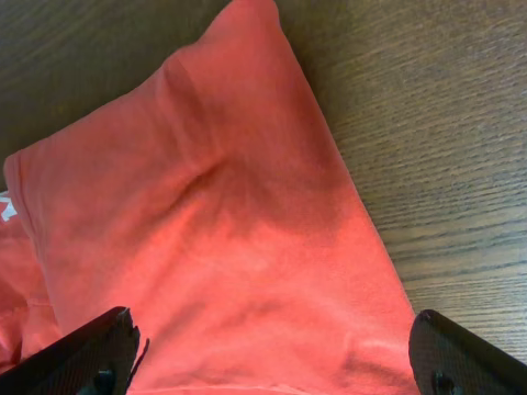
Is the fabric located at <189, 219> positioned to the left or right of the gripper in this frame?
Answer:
left
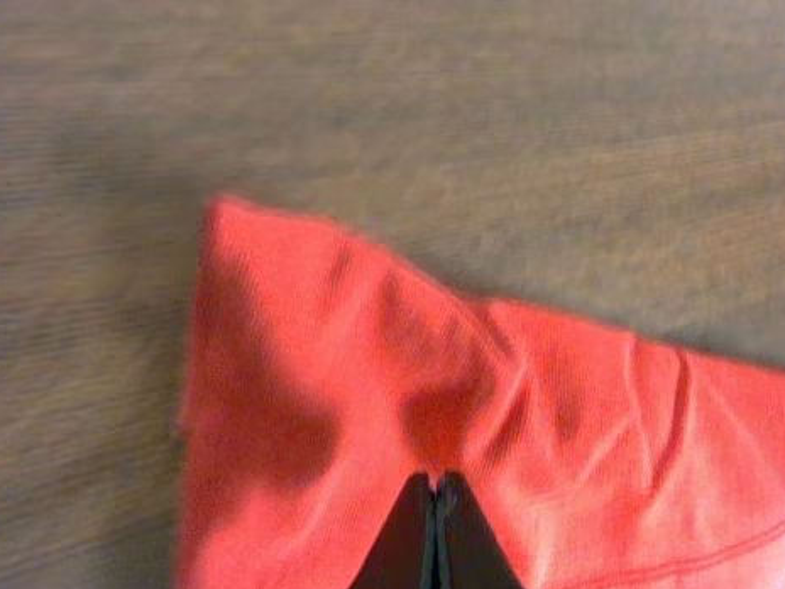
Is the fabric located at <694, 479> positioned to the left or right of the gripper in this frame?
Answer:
right
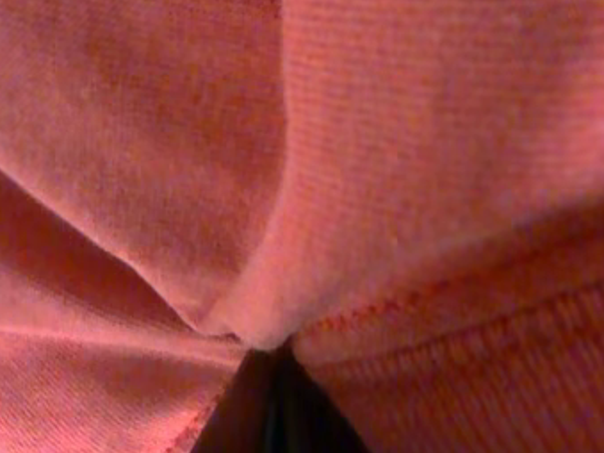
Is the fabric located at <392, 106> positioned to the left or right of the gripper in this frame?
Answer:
right
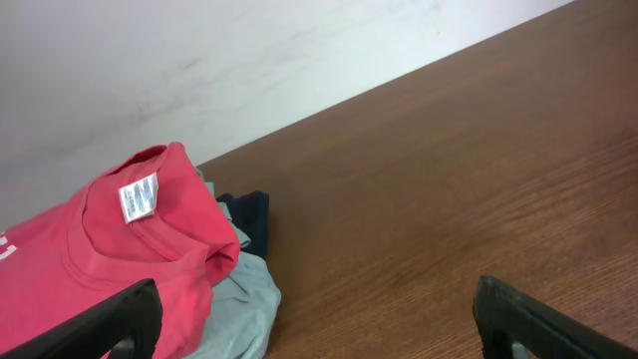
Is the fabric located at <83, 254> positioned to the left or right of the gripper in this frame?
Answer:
left
